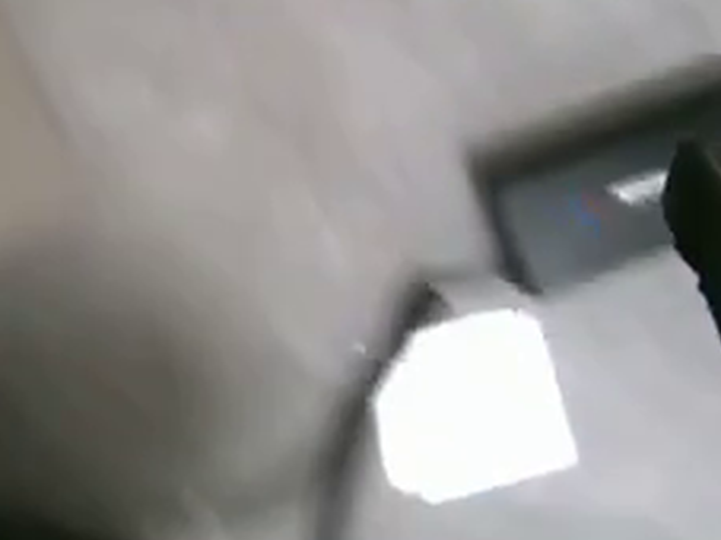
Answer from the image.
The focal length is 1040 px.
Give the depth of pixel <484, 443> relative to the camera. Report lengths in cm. 76.4 cm
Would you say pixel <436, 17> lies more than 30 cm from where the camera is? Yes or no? yes
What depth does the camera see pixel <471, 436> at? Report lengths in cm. 76.3 cm
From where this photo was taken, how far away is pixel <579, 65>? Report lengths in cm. 75.0 cm
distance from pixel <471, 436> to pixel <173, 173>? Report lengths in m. 0.283 m
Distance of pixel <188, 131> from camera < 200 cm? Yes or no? yes
